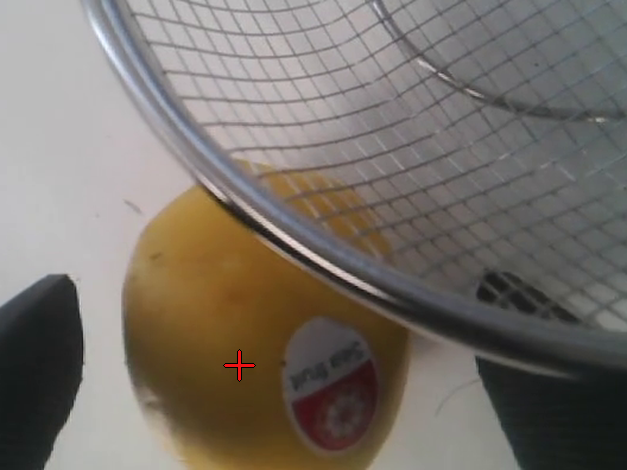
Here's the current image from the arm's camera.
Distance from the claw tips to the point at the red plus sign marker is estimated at 3.1 centimetres.
